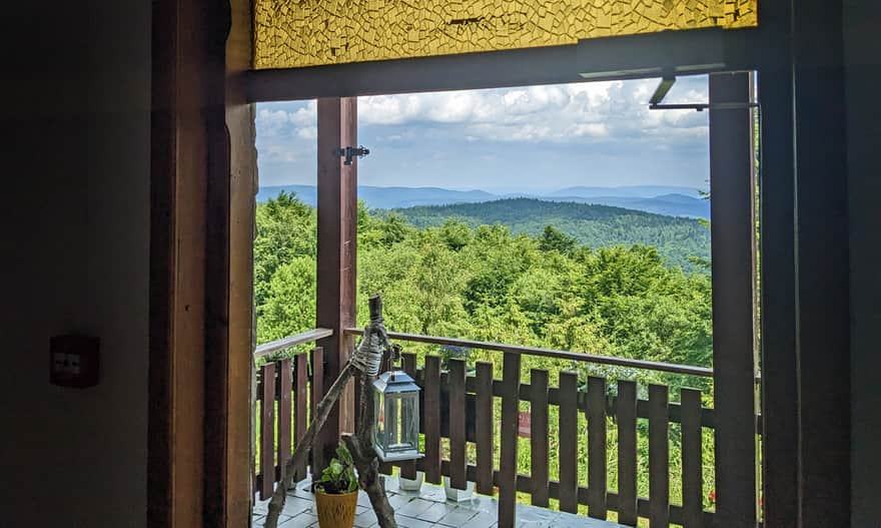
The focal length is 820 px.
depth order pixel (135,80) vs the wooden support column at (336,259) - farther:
the wooden support column at (336,259)
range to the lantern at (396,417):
3.4 meters
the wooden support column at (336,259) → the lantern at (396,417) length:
0.9 meters
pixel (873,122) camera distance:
1.8 meters
